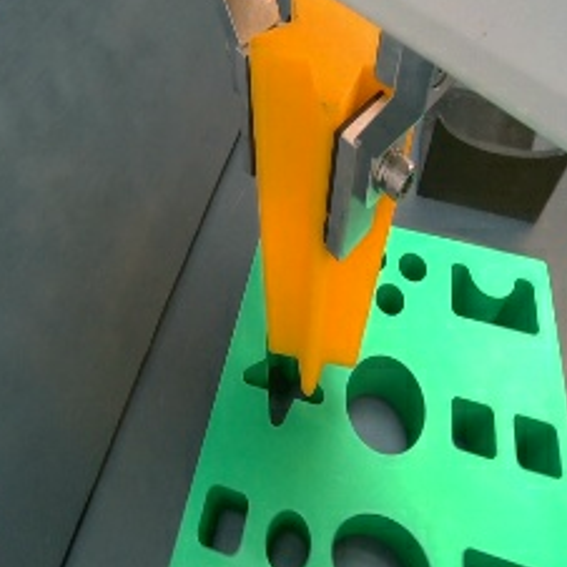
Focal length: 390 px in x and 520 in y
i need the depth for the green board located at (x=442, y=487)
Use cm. 24.1
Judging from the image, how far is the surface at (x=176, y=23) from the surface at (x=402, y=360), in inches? 13.6
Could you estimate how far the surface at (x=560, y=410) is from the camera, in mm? 261
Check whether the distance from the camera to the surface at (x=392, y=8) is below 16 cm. Yep
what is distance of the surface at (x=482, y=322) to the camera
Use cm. 32.0
